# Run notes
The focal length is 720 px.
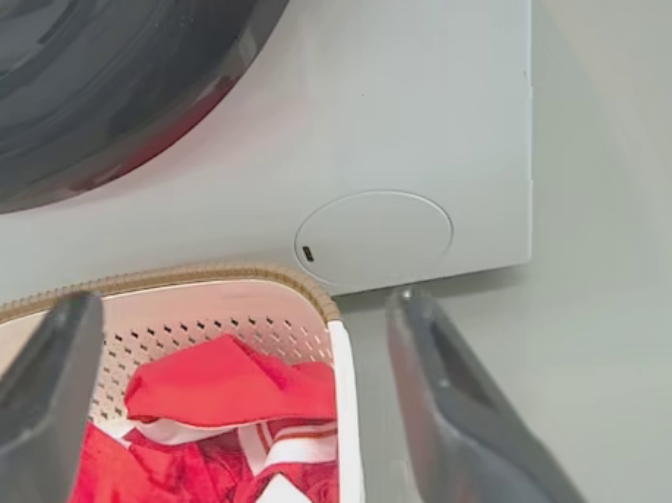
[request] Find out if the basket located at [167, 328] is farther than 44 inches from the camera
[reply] No.
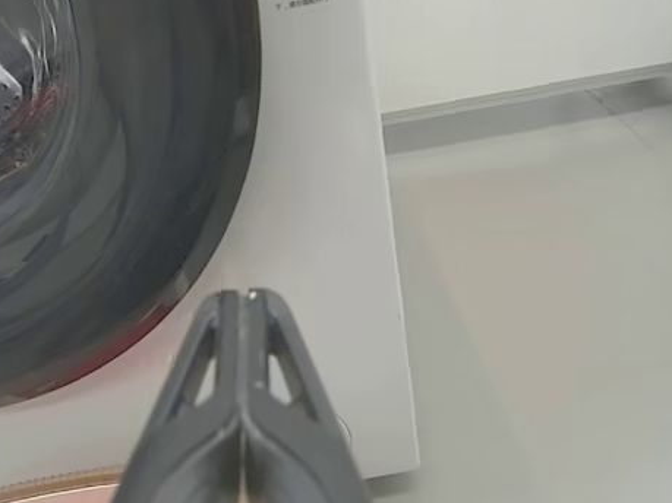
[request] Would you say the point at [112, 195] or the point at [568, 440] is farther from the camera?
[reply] It would be the point at [568, 440].
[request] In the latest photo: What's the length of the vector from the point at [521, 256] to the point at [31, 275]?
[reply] Estimated: 24.4 inches.
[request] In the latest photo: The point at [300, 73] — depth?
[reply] I'd say 16.7 inches.
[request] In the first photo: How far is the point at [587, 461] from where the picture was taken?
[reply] I'd say 18.8 inches.
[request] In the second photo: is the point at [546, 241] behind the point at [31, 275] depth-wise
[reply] Yes.
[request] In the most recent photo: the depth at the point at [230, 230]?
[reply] About 18.3 inches from the camera.
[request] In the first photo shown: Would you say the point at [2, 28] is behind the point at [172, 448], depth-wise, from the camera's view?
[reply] No.
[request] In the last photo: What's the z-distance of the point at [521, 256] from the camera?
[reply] Maybe 35.5 inches.
